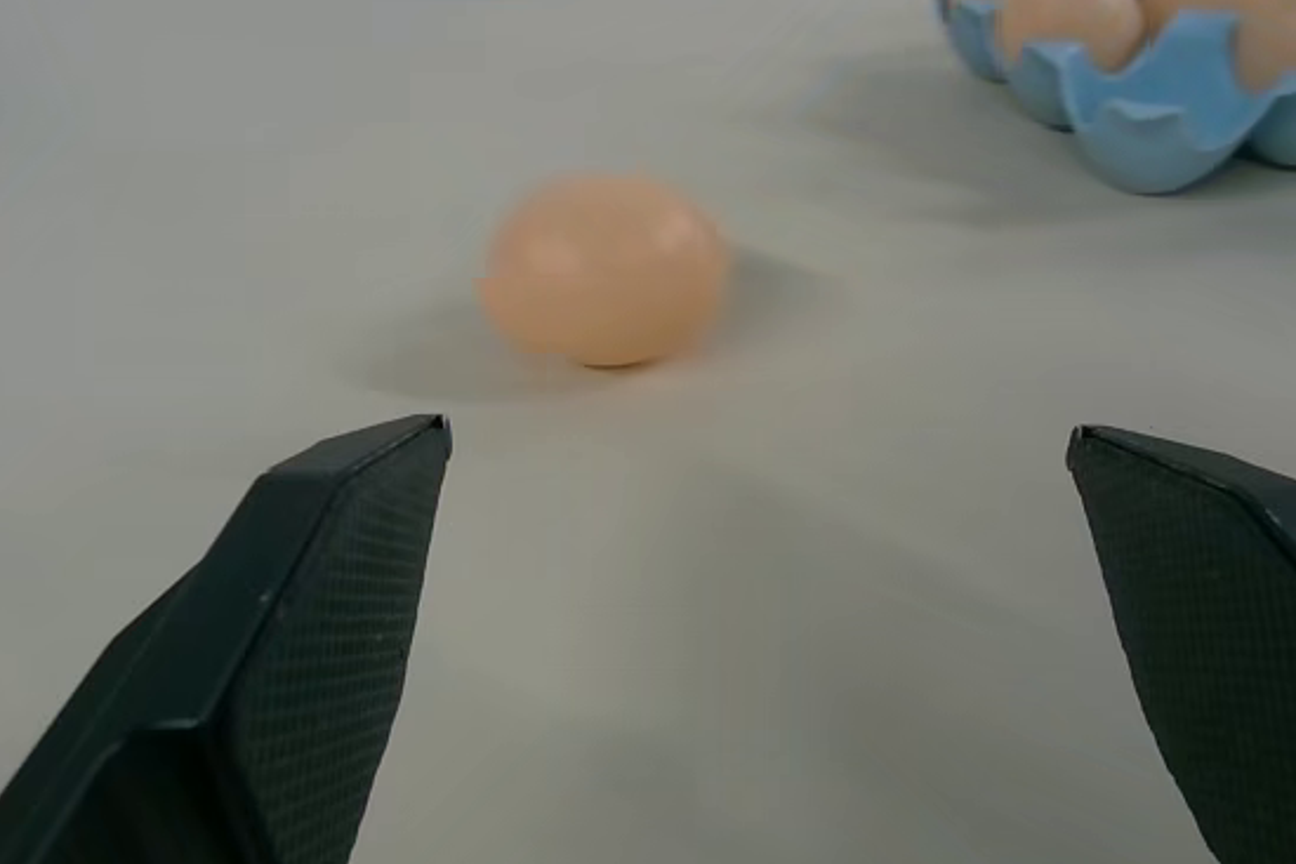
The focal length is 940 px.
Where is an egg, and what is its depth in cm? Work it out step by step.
Location: (606, 271)
Edge pixels: (491, 242), (725, 298)
Apparent size = √((725 - 491)² + (298 - 242)²) = 241 px
Physical size ≈ 5.2 cm
Distance = focal length · physical size / apparent size = 940 · 5.2 / 241 = 20.3 cm
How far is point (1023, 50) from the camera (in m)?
0.279
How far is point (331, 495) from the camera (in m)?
0.073
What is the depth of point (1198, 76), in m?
0.249
